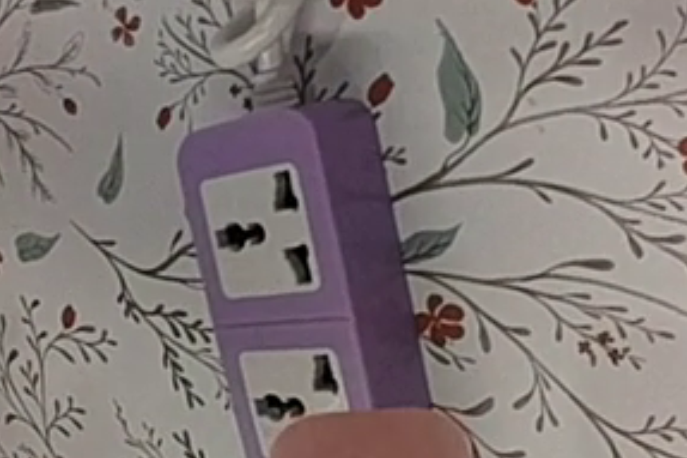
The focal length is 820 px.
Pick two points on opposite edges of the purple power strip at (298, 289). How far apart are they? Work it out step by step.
Real span: about 5.5 cm
Opposite edges: (212, 310), (401, 266)
Apparent span = sqrt((401 - 212)^2 + (310 - 266)^2) = 194 px
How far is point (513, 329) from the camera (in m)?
0.221
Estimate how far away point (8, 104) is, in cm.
30.8
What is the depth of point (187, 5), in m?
0.252
